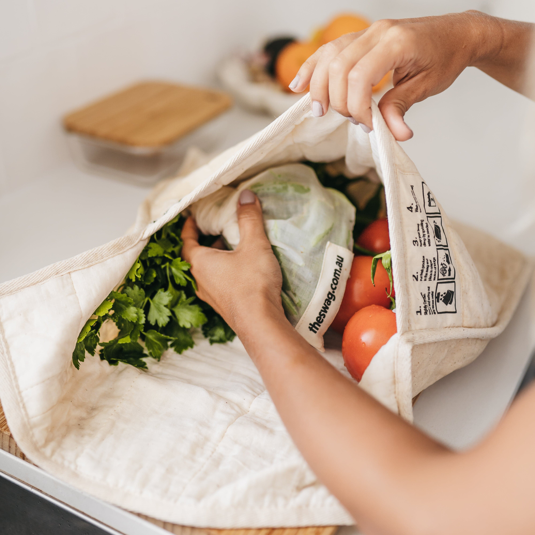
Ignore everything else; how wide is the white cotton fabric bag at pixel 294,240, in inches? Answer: 5.5 in.
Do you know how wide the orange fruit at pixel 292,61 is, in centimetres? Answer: 7.3 cm.
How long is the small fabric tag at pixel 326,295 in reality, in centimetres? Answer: 8.8 cm.
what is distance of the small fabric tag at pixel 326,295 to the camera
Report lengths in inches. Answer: 26.1 in.
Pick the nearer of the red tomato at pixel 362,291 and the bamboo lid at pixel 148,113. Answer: The red tomato.
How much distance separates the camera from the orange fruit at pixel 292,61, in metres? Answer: 1.174 m.
